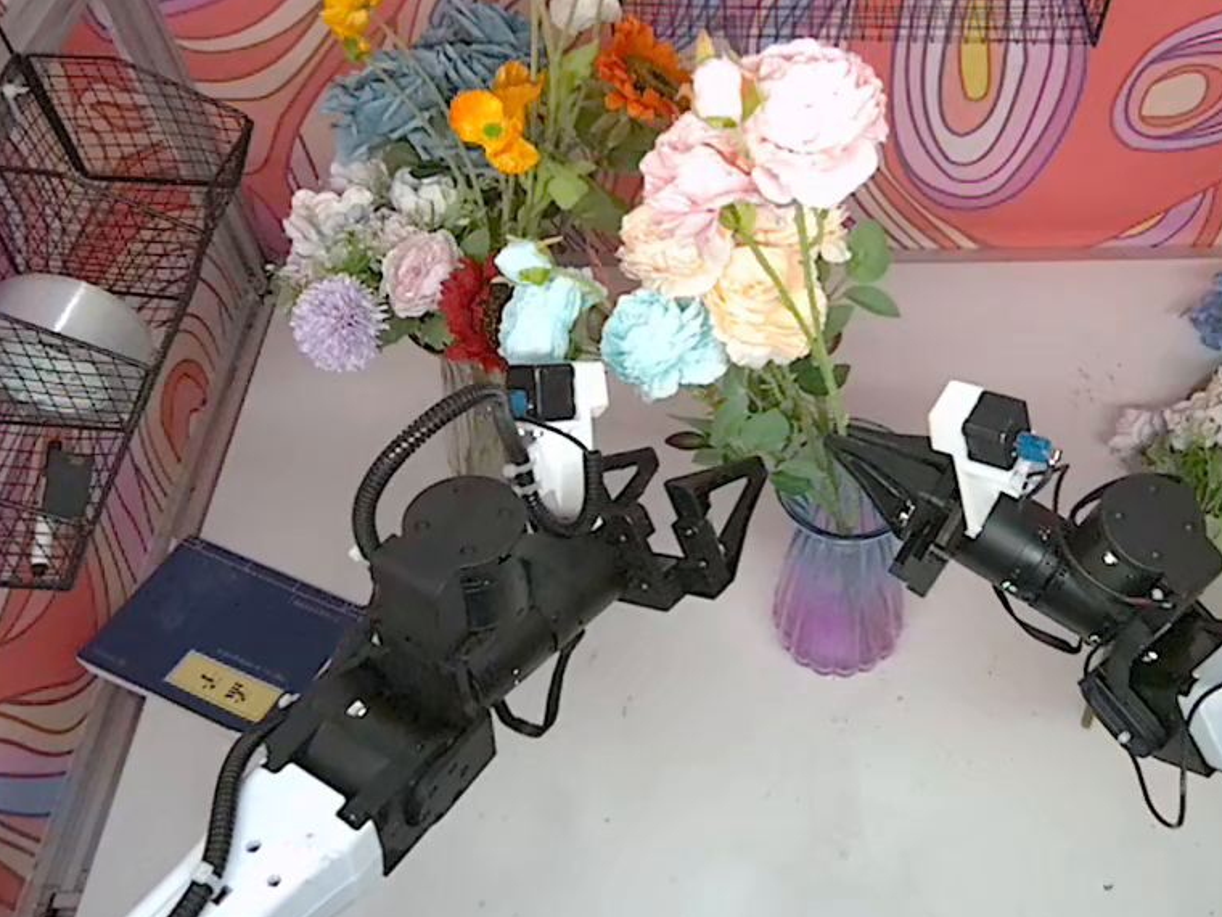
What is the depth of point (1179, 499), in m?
0.635
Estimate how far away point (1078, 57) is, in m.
1.120
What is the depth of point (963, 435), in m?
0.636
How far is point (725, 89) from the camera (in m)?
0.484
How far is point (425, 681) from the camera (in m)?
0.571
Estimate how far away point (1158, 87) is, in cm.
114.1
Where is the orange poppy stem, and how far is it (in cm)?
(491, 118), 72.3 cm
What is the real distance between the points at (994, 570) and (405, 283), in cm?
42.7
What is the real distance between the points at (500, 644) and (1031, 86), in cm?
80.1
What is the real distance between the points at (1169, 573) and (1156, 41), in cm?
66.3
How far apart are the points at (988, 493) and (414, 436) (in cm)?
33.7
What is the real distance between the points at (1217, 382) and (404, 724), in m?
0.741
